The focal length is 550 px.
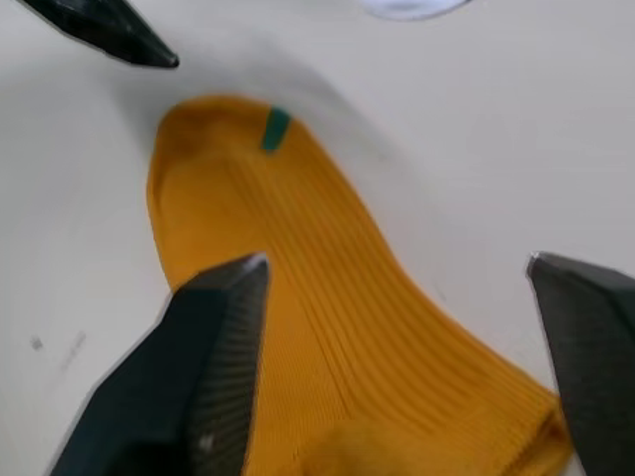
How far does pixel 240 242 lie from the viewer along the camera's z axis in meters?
0.210

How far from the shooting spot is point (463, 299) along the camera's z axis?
0.611ft

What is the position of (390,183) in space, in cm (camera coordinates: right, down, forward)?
(3.0, -2.2, 22.7)

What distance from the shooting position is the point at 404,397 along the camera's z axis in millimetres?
159

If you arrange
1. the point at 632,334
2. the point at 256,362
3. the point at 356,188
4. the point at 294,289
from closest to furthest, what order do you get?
the point at 632,334 → the point at 256,362 → the point at 294,289 → the point at 356,188

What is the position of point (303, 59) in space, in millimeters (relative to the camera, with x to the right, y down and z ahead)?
(-8, -97, 298)

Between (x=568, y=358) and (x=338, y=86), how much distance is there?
0.706 ft

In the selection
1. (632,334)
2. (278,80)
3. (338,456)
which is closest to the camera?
(632,334)

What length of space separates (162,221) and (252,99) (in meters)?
0.087

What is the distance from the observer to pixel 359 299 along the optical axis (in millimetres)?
185

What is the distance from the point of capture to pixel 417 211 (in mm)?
215

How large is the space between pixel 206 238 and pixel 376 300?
0.238 ft

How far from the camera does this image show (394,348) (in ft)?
0.560

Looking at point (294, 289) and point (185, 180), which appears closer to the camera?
point (294, 289)

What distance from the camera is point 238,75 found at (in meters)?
0.297

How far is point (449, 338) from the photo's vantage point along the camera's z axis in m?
0.169

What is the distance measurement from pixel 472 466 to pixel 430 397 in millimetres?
22

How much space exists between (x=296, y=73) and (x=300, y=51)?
0.023 metres

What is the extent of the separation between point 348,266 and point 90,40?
11.8cm

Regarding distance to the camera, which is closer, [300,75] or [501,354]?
[501,354]

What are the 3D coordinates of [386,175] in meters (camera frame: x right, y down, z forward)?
(0.029, -0.026, 0.230)

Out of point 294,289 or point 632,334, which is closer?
point 632,334

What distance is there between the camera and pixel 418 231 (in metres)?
0.209
